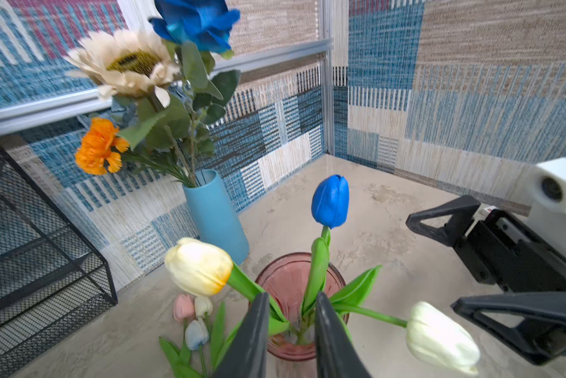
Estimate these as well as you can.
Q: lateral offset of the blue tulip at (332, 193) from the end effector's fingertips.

right: 4 cm

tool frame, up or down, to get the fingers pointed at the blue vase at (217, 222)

down

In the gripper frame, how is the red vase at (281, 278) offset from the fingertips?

left: 1 cm, down: 11 cm, forward: 11 cm

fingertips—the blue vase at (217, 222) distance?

37 cm

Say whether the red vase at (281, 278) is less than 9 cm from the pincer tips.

no

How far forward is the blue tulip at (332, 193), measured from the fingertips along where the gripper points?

9 cm

